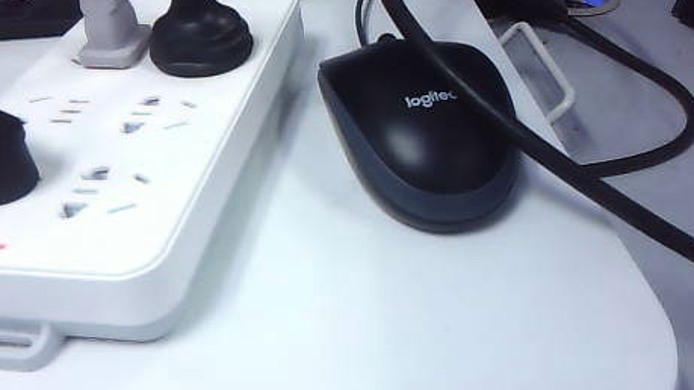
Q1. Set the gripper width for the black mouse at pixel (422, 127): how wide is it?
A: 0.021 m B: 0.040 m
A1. B

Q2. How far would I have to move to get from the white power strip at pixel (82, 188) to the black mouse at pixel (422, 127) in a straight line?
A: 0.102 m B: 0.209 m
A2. A

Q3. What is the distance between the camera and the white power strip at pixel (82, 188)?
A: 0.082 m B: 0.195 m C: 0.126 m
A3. B

